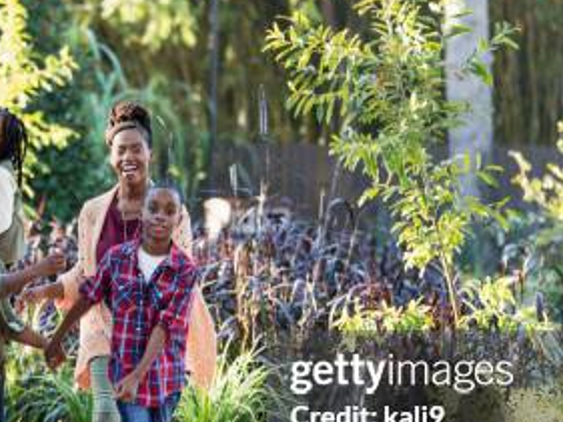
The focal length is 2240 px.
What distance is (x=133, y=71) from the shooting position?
138ft

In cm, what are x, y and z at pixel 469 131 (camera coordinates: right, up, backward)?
(216, 92, -2591)

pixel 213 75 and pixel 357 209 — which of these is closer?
pixel 357 209

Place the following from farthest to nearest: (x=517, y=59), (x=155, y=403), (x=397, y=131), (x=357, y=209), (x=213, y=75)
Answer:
(x=517, y=59) > (x=213, y=75) > (x=357, y=209) > (x=397, y=131) > (x=155, y=403)

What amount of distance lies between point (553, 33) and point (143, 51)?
755cm

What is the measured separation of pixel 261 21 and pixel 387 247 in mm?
28030

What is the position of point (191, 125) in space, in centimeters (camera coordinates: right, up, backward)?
(-140, 134, -3480)

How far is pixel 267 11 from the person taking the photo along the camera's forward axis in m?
42.0

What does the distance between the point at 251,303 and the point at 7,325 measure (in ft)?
12.2

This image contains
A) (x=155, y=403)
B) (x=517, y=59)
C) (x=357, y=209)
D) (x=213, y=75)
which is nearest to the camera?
(x=155, y=403)

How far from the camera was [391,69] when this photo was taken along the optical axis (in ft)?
36.8

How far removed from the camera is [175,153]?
2754cm

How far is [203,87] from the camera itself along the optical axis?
41.7 metres

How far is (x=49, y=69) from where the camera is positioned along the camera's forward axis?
16551mm

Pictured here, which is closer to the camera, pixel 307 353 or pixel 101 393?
pixel 101 393

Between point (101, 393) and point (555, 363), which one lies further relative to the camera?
point (555, 363)

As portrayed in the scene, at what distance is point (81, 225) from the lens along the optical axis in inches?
345

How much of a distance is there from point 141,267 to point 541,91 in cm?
3297

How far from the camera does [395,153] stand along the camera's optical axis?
11.0 meters

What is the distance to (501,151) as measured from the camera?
3682cm

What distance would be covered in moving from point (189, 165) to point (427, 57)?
19936mm

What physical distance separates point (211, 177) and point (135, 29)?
11.8m

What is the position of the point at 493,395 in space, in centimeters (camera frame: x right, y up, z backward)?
(105, -92, -1117)
